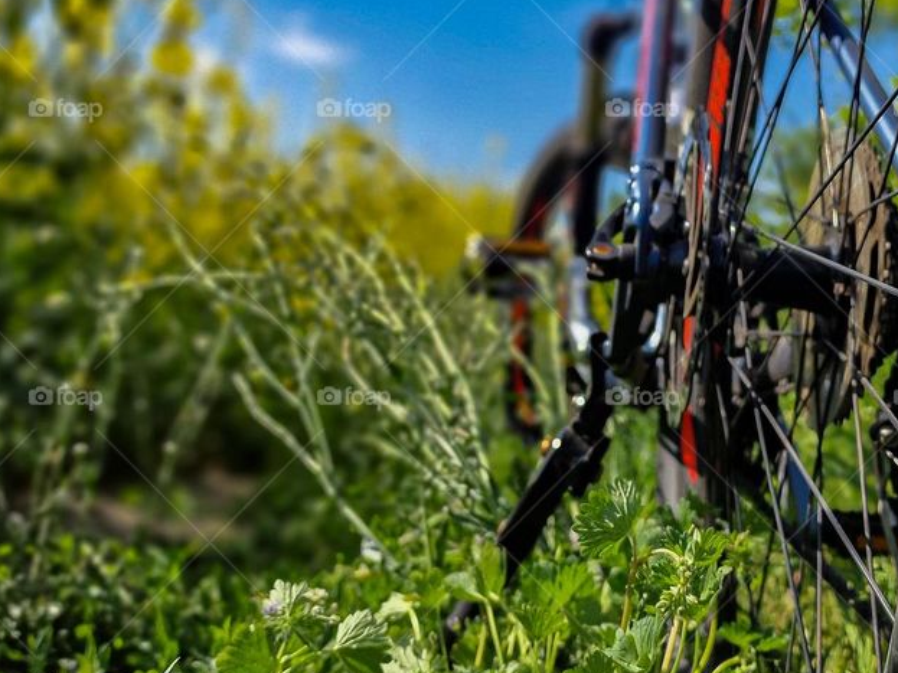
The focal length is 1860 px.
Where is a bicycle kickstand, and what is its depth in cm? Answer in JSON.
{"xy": [554, 476], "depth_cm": 108.1}
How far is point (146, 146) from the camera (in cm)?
192.9
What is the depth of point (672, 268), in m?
1.065
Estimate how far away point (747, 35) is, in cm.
115.2
